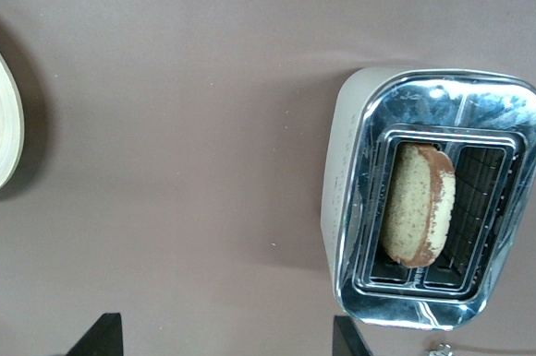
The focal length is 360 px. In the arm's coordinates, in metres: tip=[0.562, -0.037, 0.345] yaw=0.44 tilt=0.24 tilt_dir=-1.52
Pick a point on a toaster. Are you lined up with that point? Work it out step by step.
Toaster: pixel (345, 183)
Where the gripper would land: (267, 153)
Offset right in the picture ≈ 0.078 m
Offset up in the picture ≈ 0.012 m (measured parallel to the ground, though from here the point appears below the landing spot)
Picture right, in the arm's axes = (cos(yaw), sin(yaw)) = (cos(0.44), sin(0.44)) = (0.905, 0.426)
Picture up, in the arm's axes = (-sin(yaw), cos(yaw)) = (-0.426, 0.905)
Move = offset right · picture right + offset up · picture up = 0.078 · (0.905, 0.426) + 0.012 · (-0.426, 0.905) = (0.065, 0.044) m
Goal = tip + move = (0.562, -0.037) + (0.065, 0.044) = (0.627, 0.007) m
Length of the move = √(0.065² + 0.044²) = 0.078 m
Lined up (within 0.02 m)? 0.078 ≥ 0.02, so no
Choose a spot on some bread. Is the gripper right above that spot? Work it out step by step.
Bread: pixel (416, 205)
Where the gripper would land: (267, 153)
Offset right in the picture ≈ 0.132 m
Offset up in the picture ≈ 0.003 m
Picture right, in the arm's axes = (cos(yaw), sin(yaw)) = (cos(0.44), sin(0.44)) = (0.905, 0.426)
Picture up, in the arm's axes = (-sin(yaw), cos(yaw)) = (-0.426, 0.905)
Move = offset right · picture right + offset up · picture up = 0.132 · (0.905, 0.426) + 0.003 · (-0.426, 0.905) = (0.118, 0.059) m
Goal = tip + move = (0.562, -0.037) + (0.118, 0.059) = (0.680, 0.022) m
Length of the move = √(0.118² + 0.059²) = 0.132 m
Lined up (within 0.02 m)? 0.132 ≥ 0.02, so no
